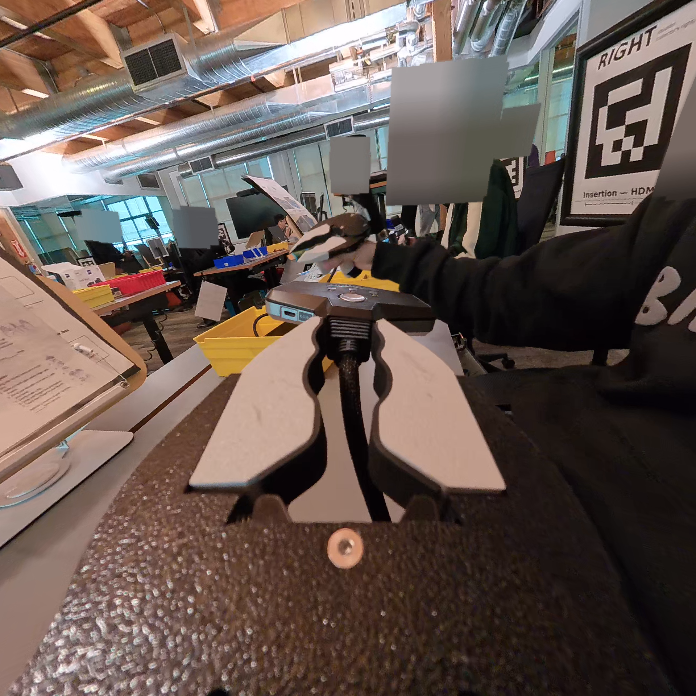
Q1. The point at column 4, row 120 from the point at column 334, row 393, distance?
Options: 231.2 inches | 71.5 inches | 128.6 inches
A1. 231.2 inches

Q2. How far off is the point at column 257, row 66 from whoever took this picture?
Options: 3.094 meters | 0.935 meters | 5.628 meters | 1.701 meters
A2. 3.094 meters

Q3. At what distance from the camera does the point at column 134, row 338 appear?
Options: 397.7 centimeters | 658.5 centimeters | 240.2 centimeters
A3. 397.7 centimeters

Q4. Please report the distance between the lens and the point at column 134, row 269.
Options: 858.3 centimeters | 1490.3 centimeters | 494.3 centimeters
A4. 494.3 centimeters

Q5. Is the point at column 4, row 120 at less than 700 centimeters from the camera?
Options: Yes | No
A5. Yes

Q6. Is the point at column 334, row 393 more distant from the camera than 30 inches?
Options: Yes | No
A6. No

